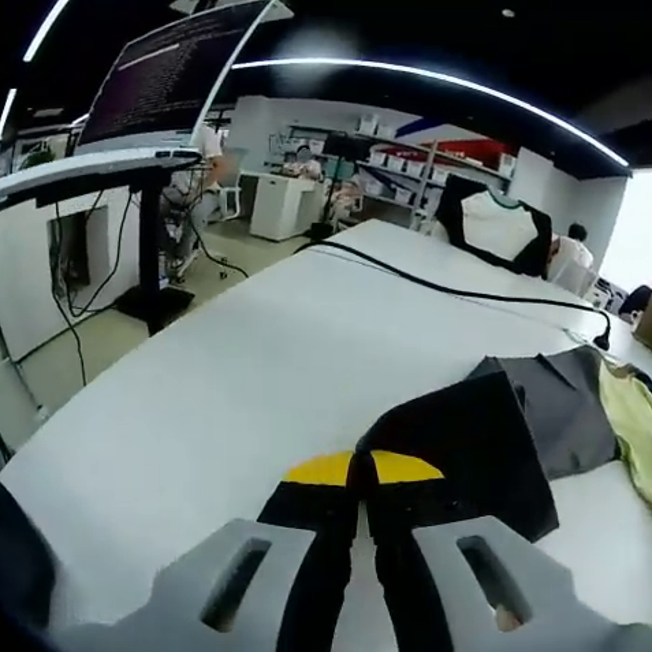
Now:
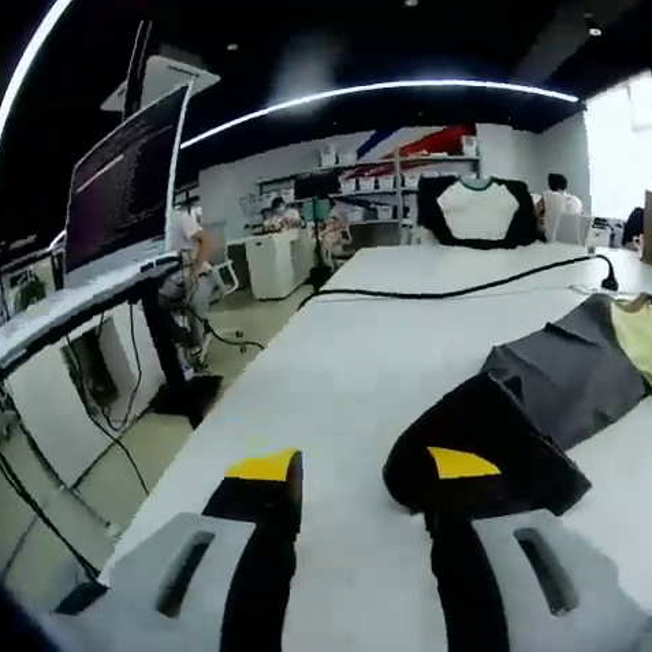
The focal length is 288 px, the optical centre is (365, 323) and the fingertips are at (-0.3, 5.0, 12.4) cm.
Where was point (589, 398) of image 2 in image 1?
[566, 440]
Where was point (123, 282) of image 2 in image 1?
[133, 160]
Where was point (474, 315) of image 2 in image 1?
[469, 319]
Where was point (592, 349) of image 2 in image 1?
[576, 395]
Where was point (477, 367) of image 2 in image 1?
[467, 370]
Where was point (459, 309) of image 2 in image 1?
[455, 308]
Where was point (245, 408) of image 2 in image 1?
[212, 330]
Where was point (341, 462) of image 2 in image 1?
[296, 416]
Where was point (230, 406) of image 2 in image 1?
[197, 324]
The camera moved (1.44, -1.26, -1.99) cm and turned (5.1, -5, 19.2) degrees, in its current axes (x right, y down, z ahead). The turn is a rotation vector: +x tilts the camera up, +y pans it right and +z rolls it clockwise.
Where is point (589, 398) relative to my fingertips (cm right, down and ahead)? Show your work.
In image 1: (566, 440)
Lens distortion: large, but it mostly cancels out here
Corrected for the turn = (566, 440) rotated by (-5.1, 5, -19.2) degrees = (649, 394)
Shift in x = 649 - 589 = 60 px
Pixels from centre = 649 - 365 = 284 px
Depth = (focal length * move right - pixels from centre * move ahead) / shift = (288 * 1.44 - 284 * (-1.99)) / 60 = (414.72 - (-565.16)) / 60 = 979.88 / 60 = 16.3 cm
Right of the camera: about 17.0 cm
Down from the camera: about 5.7 cm
Offset = (right, down, depth) - fingertips = (17.0, 5.7, 16.3) - (-0.3, 5.0, 12.4) = (17.3, 0.7, 3.9) cm
Would closing now pinch that exact spot? no
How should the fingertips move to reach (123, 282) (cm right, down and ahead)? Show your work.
In image 1: (133, 160)
Lens distortion: too large to triangulate
Depth: about 20.4 cm
Right of the camera: about -23.5 cm
Down from the camera: about -4.0 cm
Offset = (right, down, depth) - fingertips = (-23.5, -4.0, 20.4) - (-0.3, 5.0, 12.4) = (-23.2, -9.0, 8.0) cm
Would closing now pinch that exact spot? no
